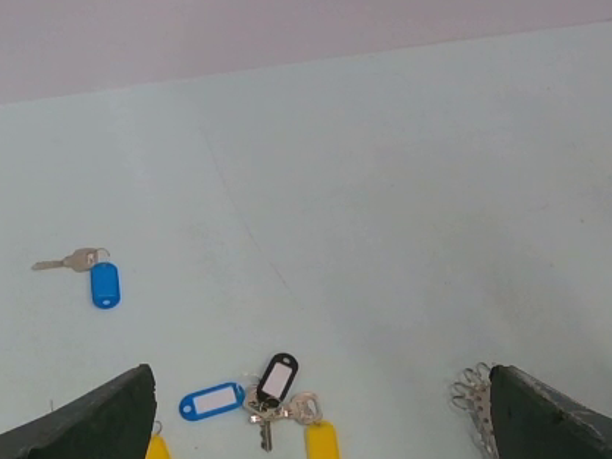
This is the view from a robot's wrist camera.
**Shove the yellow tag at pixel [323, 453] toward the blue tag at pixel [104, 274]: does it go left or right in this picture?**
left

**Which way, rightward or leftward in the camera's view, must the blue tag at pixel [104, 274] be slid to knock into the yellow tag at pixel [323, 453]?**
rightward

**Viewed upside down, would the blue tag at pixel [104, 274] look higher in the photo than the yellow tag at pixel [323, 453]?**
no

